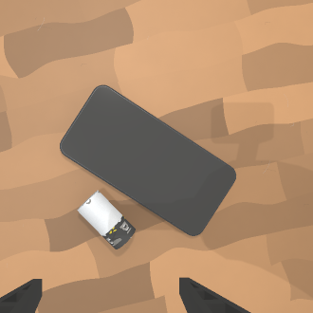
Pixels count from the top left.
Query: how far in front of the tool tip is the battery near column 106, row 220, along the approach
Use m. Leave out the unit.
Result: 0.107
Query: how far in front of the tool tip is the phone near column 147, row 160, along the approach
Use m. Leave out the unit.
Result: 0.124
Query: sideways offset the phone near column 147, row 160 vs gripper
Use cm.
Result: right by 3.3
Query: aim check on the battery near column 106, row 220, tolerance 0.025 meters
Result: yes
